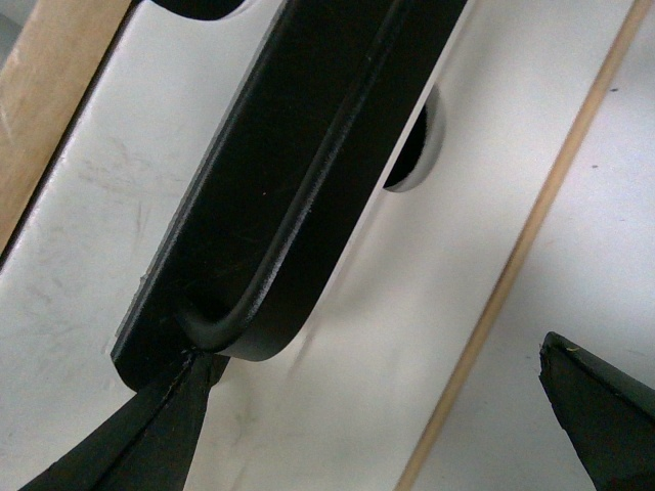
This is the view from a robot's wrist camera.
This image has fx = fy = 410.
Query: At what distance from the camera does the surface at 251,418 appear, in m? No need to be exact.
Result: About 0.13 m.
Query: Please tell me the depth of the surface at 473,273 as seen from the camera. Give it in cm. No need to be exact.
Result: The depth is 19 cm.
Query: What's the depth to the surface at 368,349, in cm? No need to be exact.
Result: Maybe 16 cm.
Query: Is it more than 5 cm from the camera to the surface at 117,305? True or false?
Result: True
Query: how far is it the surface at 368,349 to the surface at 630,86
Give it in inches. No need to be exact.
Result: My estimate is 8 in.
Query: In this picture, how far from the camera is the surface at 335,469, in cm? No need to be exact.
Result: 17 cm, roughly.
